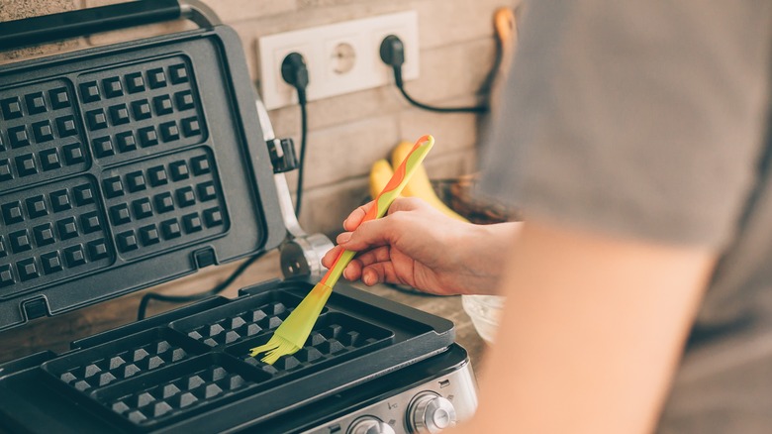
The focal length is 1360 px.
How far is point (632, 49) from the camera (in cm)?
59.8
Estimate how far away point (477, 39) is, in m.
1.26
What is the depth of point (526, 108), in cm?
61.4
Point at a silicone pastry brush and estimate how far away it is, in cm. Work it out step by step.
Location: (325, 286)
Opposite edges: (269, 364), (430, 136)
Size in the image = sqrt((430 - 269)**2 + (364 - 136)**2) = 279 px
Physical size ~ 19.0 cm
Depth = focal length * physical size / size in the image = 1360 * 19.0 / 279 = 92.6 cm
